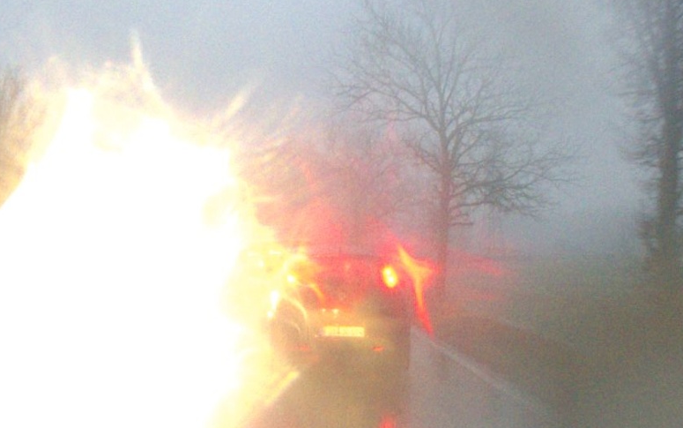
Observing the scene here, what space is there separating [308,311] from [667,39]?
31.2 feet

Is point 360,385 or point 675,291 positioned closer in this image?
point 360,385

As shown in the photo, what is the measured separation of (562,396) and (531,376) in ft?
6.30

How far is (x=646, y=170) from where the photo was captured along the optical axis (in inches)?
974

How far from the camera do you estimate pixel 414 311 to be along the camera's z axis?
15800 mm

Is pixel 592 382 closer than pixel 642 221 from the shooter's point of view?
Yes

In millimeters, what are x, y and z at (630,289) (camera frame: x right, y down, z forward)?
(5175, 1298, 25501)

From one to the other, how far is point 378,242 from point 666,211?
33.8ft

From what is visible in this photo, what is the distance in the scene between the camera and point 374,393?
15.8 meters

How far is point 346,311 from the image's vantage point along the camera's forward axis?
15.9 metres

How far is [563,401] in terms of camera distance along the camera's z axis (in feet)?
46.9

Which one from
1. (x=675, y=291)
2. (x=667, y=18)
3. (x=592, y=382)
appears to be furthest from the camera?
(x=675, y=291)

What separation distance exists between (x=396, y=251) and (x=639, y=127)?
11.7 meters

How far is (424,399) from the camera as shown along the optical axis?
15736 millimetres

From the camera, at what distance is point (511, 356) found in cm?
1856

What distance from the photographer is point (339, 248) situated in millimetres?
16176

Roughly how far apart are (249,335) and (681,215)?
37.4ft

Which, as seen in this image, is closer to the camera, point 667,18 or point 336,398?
point 336,398

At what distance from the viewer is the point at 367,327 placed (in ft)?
52.1

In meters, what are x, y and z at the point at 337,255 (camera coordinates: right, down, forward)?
(-0.04, 0.45, 16.13)

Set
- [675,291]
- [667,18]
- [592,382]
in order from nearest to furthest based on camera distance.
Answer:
1. [592,382]
2. [667,18]
3. [675,291]

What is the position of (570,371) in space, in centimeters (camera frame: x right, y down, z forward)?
(270, 177, 1678)

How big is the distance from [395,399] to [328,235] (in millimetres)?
1903
